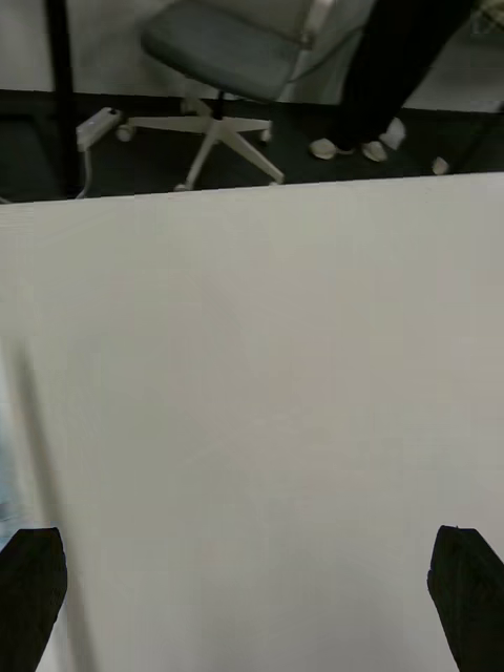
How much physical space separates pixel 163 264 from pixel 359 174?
72.76 inches

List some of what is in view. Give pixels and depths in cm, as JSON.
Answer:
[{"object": "office chair", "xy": [225, 63], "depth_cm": 127.9}]

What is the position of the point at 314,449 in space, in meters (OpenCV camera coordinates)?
(0.055, 0.097, 0.351)

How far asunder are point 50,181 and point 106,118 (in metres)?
0.427

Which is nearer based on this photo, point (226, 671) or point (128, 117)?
point (226, 671)

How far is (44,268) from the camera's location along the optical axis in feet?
1.247

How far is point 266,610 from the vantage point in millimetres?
276

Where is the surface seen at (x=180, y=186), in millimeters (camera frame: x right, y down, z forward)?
(-267, -576, 1575)

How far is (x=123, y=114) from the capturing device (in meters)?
1.790

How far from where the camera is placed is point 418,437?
38.6 centimetres

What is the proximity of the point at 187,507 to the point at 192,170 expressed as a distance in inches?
58.97

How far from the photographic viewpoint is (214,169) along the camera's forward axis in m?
1.757

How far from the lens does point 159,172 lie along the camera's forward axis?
1.652 metres

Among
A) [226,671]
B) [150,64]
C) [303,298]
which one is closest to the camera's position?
[226,671]

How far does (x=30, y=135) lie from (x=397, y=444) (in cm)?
178.0

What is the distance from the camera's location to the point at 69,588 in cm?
25.4

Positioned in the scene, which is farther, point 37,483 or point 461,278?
point 461,278

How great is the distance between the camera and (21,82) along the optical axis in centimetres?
163.0
